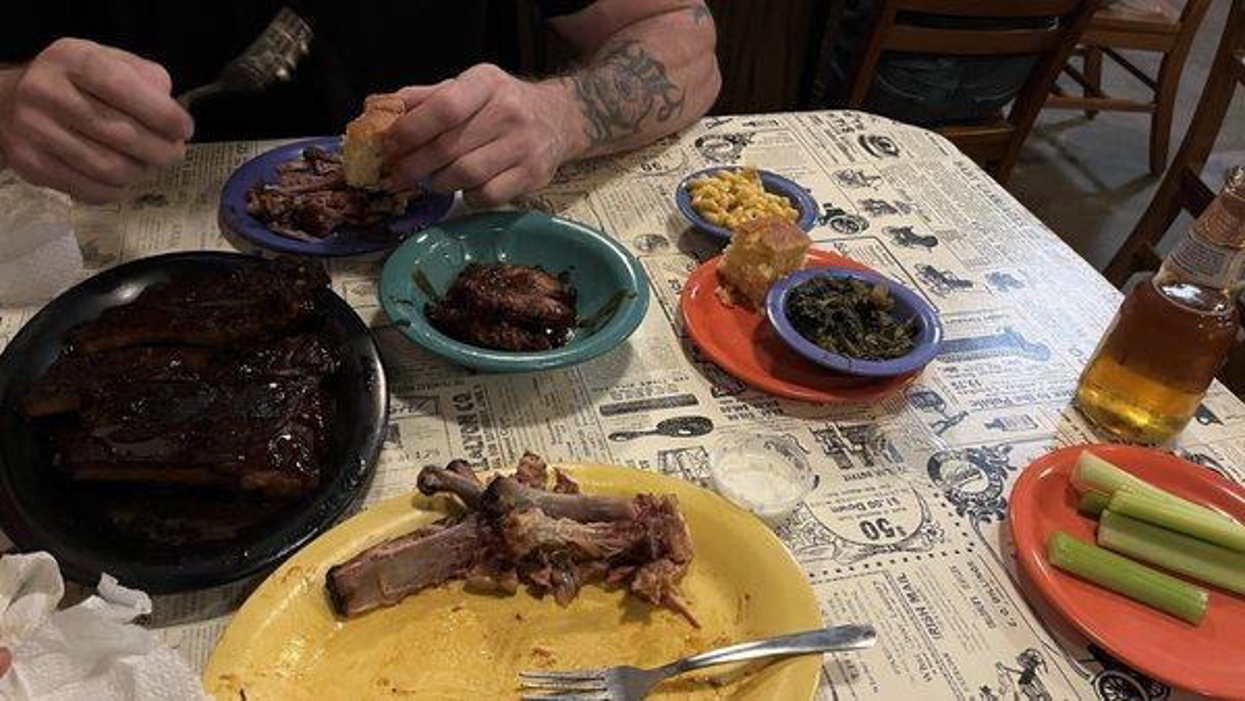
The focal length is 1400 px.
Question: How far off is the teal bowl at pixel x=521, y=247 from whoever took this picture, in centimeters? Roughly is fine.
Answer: 87 cm

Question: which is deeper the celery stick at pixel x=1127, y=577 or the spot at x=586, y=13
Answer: the spot at x=586, y=13

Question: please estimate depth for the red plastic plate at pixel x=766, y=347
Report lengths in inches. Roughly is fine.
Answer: 33 in

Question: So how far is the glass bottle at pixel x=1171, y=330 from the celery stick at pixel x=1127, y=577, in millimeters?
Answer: 140 mm

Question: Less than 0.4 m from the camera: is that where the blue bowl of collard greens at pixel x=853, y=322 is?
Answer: no

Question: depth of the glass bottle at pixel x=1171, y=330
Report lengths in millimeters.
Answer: 740 mm

